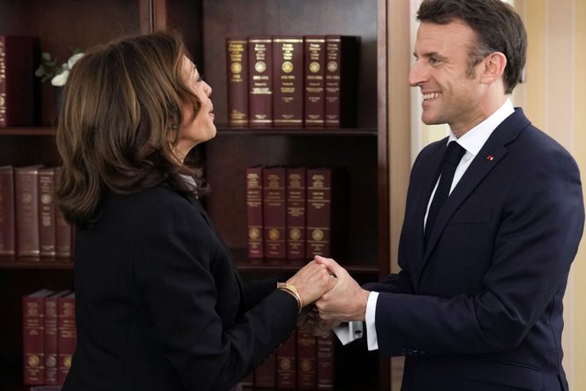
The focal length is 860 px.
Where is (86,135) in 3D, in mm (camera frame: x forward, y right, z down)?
(1756, -423, -123)

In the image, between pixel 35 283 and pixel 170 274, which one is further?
pixel 35 283

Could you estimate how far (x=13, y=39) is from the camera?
3.25m

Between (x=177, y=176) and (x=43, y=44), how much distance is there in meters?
1.97

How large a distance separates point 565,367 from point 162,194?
7.51 feet

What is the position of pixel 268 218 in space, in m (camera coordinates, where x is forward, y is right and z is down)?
(3.14, -0.09, 0.08)

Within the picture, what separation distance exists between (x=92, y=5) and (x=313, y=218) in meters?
1.28

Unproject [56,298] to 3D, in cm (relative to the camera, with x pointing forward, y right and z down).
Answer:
(327, -90, 39)

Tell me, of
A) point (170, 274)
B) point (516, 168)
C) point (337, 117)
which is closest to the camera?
point (170, 274)

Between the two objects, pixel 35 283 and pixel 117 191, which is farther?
pixel 35 283

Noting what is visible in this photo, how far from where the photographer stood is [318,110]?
307 cm

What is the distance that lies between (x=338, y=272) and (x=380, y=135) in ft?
2.71

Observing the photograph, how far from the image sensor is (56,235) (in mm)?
3243

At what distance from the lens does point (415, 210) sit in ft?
7.23

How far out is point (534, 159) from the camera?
196cm

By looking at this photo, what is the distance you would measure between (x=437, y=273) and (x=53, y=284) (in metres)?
2.04

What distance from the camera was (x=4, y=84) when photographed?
3198 mm

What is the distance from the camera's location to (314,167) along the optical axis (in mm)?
3203

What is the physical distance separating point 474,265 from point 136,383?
0.82 metres

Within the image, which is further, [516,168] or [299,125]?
[299,125]

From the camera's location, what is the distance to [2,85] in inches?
126

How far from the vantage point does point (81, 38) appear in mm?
3493

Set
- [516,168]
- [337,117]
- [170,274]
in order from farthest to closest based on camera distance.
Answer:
[337,117] > [516,168] > [170,274]
